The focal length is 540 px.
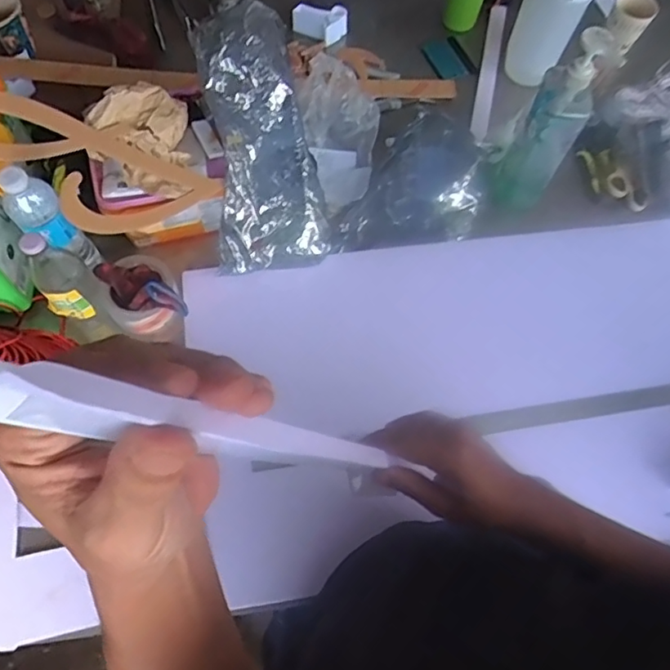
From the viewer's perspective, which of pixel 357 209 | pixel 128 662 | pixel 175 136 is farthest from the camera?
pixel 357 209

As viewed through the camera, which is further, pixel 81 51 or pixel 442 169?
pixel 81 51

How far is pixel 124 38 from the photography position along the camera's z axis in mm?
1025

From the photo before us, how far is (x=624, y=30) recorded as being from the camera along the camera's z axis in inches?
42.77

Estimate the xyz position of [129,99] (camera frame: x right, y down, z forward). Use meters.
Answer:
(-0.275, -0.316, 0.720)

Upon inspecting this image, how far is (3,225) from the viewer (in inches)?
28.00

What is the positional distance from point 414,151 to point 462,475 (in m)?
0.648

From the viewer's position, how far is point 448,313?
1029 millimetres

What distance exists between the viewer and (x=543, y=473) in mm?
796

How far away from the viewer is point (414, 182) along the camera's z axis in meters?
0.894

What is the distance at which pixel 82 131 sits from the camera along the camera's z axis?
703 mm

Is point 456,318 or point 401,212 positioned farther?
point 456,318

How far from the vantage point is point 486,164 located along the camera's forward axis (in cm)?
89.6

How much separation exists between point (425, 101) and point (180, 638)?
3.200 ft

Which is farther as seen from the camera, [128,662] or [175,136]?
[175,136]

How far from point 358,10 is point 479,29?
26.7 cm

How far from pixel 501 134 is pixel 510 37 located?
345 mm

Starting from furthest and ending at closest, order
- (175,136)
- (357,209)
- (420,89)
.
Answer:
(420,89), (357,209), (175,136)

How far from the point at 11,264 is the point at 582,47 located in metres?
0.798

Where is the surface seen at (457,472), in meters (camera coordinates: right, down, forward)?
(0.096, 0.108, 0.420)

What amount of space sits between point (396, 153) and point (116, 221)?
45.8 centimetres

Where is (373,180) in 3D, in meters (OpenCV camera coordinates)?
(0.065, -0.258, 0.901)

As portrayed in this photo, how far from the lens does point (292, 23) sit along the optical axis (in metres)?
1.094
